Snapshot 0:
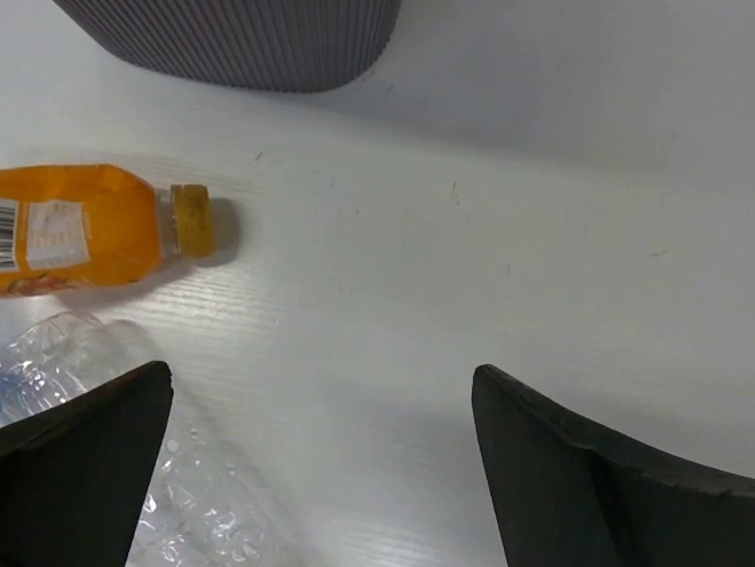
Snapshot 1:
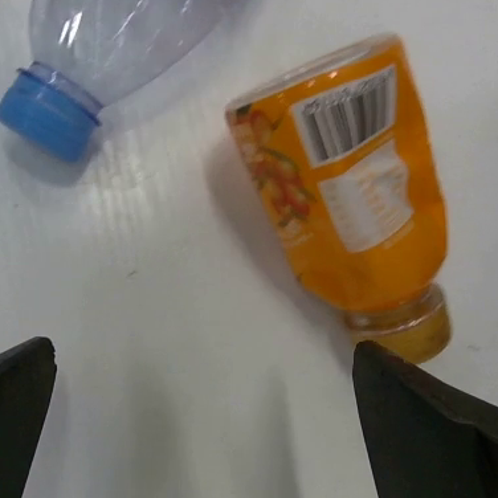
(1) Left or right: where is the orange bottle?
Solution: right
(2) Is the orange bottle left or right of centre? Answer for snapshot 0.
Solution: left
